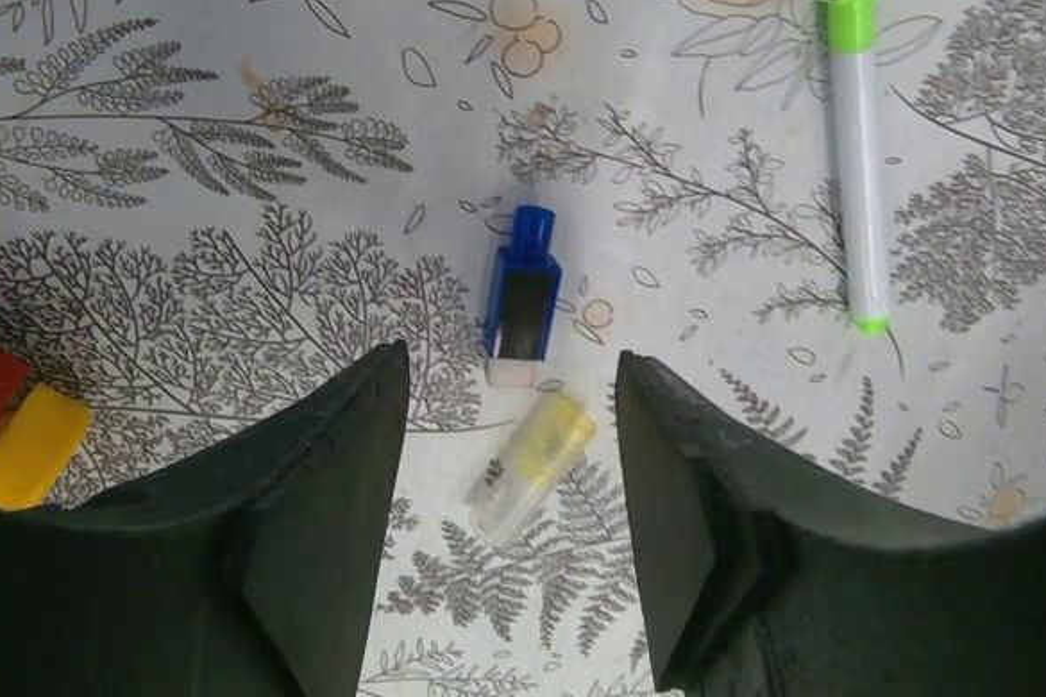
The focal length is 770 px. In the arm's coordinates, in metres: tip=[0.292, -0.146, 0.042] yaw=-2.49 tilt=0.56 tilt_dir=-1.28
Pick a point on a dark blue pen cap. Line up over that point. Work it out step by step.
Dark blue pen cap: pixel (531, 218)
Where the gripper would land: (486, 331)
Gap right in the image ≈ 0.010 m
Gap up in the image ≈ 0.024 m
Image right, in the arm's axes = (cos(yaw), sin(yaw)) = (cos(-2.49), sin(-2.49)) = (-0.795, -0.606)
Image up, in the arm's axes = (-sin(yaw), cos(yaw)) = (0.606, -0.795)
Move = gap right · image right + gap up · image up = 0.010 · (-0.795, -0.606) + 0.024 · (0.606, -0.795) = (0.007, -0.025) m
Target = tip + move = (0.292, -0.146) + (0.007, -0.025) = (0.299, -0.171) m
Distance to move = √(0.007² + (-0.025)²) = 0.026 m
Lined up already (within 0.02 m)? 0.026 ≥ 0.02, so no
